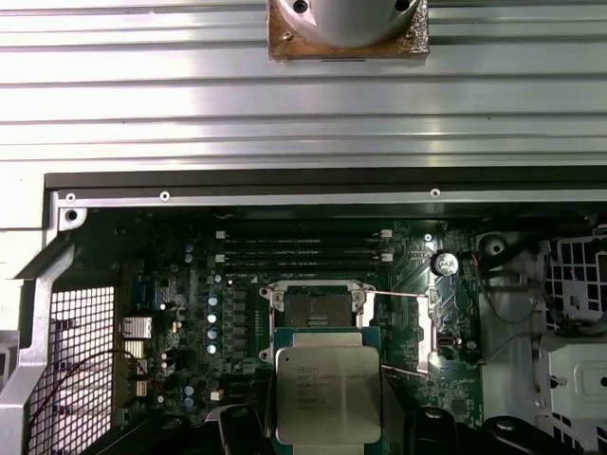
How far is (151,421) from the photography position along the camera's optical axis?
10.2 cm

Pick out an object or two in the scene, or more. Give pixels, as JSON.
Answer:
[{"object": "thin wire lever", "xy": [397, 294]}]

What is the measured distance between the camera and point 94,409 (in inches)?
10.68

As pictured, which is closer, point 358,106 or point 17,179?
point 17,179

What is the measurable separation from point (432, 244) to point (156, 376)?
0.885ft

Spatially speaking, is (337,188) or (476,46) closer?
(337,188)

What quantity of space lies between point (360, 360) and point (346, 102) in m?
0.29

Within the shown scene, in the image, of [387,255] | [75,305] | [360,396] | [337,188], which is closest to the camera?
[360,396]

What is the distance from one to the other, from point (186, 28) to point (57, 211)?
266mm

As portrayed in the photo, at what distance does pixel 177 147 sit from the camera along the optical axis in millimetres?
370

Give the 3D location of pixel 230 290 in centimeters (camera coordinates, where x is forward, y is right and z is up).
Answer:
(33.4, -6.5, -5.2)

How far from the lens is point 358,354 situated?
14.7 cm

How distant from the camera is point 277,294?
1.074 ft

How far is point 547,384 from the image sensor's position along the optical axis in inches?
9.78

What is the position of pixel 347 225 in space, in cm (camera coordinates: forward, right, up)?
(33.7, 3.9, 0.6)

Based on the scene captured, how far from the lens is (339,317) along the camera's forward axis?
327 millimetres

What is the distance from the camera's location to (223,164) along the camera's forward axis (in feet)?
1.20

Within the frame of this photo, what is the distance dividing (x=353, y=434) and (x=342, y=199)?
0.347 ft
